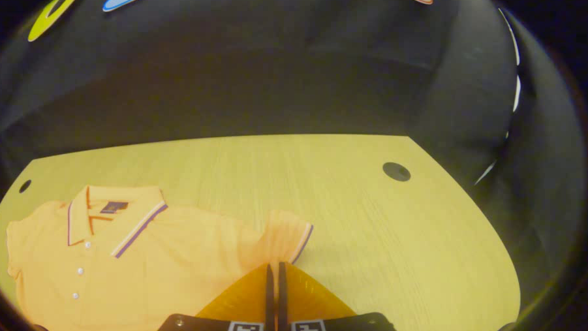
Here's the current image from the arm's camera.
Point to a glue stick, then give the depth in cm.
I can't answer that: there isn't a glue stick in the photo.
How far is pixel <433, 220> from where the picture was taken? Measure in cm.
approx. 23.3 cm
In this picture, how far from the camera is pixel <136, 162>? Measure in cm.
approx. 27.9 cm
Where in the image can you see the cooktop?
I can't spot any cooktop.
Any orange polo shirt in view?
yes
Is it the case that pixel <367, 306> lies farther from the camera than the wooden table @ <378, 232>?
no
